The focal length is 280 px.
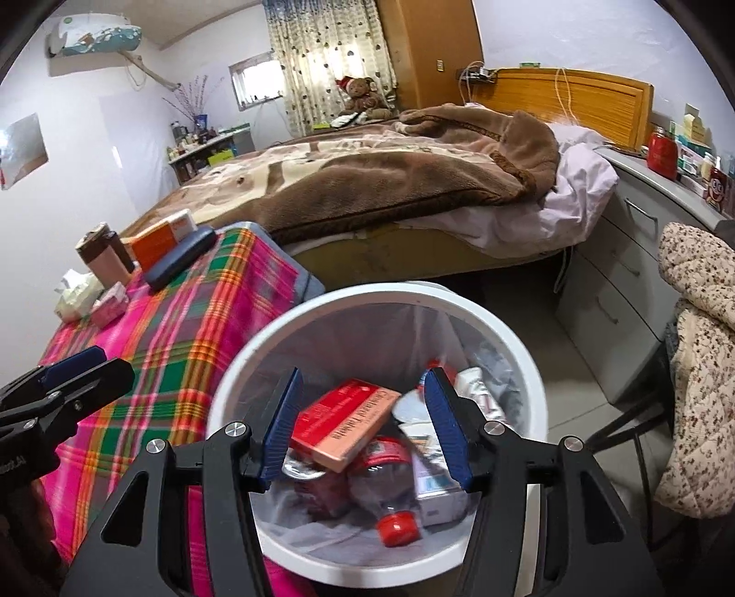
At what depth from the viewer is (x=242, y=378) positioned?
0.216 metres

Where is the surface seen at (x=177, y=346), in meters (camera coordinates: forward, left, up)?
(0.253, 0.194, -0.045)

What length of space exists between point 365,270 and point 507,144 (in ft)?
1.848

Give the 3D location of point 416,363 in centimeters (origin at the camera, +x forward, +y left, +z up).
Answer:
(27.6, -5.6, -5.9)

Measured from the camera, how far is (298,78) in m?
1.910

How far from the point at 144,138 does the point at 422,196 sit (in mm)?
2461

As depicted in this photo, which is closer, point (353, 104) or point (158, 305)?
point (158, 305)

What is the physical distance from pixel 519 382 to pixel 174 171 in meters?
2.903

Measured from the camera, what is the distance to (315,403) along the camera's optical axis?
243mm

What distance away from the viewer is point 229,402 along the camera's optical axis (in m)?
0.197

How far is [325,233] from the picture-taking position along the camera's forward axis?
2.045 ft

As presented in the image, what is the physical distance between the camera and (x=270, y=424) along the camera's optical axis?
80 mm

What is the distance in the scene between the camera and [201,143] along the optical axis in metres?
2.013

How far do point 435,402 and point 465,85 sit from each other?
2.052 metres

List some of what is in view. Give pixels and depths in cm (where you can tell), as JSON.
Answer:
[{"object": "white carton", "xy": [437, 492], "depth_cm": 15.5}, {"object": "red tablet box", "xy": [345, 425], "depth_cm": 21.5}, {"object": "white round bin", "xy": [510, 351], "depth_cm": 18.1}, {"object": "clear plastic bottle", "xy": [381, 487]}]

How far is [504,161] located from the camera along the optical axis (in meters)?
0.632

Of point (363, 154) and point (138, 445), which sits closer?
point (138, 445)

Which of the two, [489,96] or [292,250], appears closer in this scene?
[292,250]
